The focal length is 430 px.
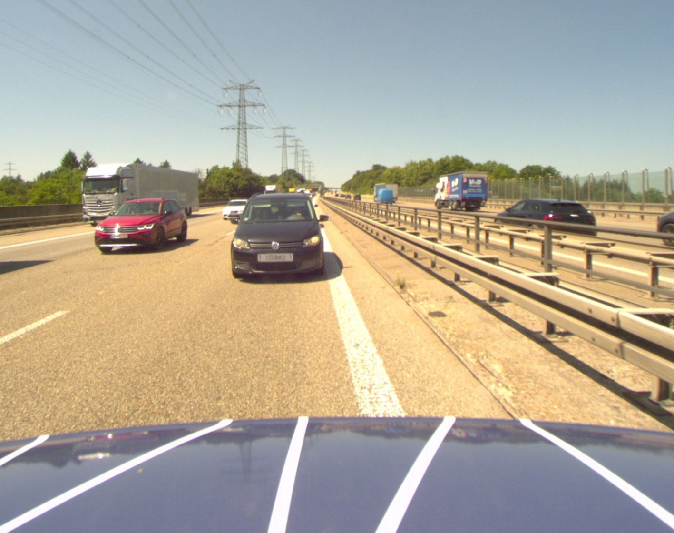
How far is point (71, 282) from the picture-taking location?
8.76 metres

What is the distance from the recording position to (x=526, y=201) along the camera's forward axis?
4898 centimetres

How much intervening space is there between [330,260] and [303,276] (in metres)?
2.34

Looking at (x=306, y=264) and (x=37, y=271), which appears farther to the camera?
(x=37, y=271)

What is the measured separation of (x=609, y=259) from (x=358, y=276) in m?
4.26

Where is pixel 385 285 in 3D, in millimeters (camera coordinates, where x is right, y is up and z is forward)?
(829, -307, 8020)

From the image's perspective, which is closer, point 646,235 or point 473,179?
point 646,235

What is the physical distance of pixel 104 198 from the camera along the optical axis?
25193 millimetres

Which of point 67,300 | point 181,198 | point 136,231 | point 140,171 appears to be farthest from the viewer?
point 181,198

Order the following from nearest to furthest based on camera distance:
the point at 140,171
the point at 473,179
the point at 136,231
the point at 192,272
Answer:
the point at 192,272 → the point at 136,231 → the point at 140,171 → the point at 473,179

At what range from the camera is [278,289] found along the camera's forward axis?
7.86 m

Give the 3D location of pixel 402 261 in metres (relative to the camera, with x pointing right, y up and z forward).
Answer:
(1.44, 0.15, 10.24)

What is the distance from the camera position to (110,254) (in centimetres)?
1273

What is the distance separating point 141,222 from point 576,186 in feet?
128

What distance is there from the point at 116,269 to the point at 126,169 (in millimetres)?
18628

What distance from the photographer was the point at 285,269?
7585 millimetres

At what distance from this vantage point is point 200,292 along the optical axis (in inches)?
302

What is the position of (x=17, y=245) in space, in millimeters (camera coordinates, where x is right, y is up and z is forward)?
(-12665, 801, 16184)

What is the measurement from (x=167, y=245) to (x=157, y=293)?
334 inches

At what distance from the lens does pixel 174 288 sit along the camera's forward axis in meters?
8.10

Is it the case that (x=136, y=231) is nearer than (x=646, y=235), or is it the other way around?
(x=646, y=235)

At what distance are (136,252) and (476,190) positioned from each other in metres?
34.3

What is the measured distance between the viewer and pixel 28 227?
79.4 feet
